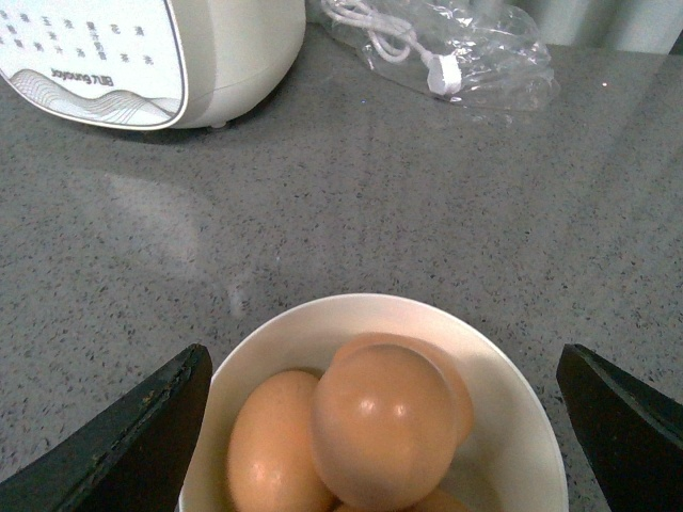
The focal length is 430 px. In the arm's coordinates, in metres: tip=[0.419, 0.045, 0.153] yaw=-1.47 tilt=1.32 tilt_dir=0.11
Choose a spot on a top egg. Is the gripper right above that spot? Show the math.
Top egg: at (372, 437)
Where the gripper would land: (374, 372)
Gap right in the image ≈ 0.000 m
Gap up in the image ≈ -0.013 m
Image right, in the arm's axes = (cos(yaw), sin(yaw)) = (cos(-1.47), sin(-1.47)) = (0.101, -0.995)
Image up, in the arm's axes = (-sin(yaw), cos(yaw)) = (0.995, 0.101)
Move = gap right · image right + gap up · image up = 0.000 · (0.101, -0.995) + (-0.013) · (0.995, 0.101) = (-0.013, -0.001) m
Target = tip + move = (0.419, 0.045) + (-0.013, -0.001) = (0.406, 0.044) m
Distance to move = √((-0.013)² + (-0.001)²) = 0.013 m
Lined up (within 0.02 m)? 0.013 < 0.02, so yes
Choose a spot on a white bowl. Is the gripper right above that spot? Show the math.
White bowl: at (310, 325)
Where the gripper would land: (374, 372)
Gap right in the image ≈ -0.022 m
Gap up in the image ≈ 0.044 m
Image right, in the arm's axes = (cos(yaw), sin(yaw)) = (cos(-1.47), sin(-1.47)) = (0.101, -0.995)
Image up, in the arm's axes = (-sin(yaw), cos(yaw)) = (0.995, 0.101)
Move = gap right · image right + gap up · image up = -0.022 · (0.101, -0.995) + 0.044 · (0.995, 0.101) = (0.042, 0.026) m
Target = tip + move = (0.419, 0.045) + (0.042, 0.026) = (0.461, 0.071) m
Distance to move = √(0.042² + 0.026²) = 0.049 m
Lined up (within 0.02 m)? 0.049 ≥ 0.02, so no
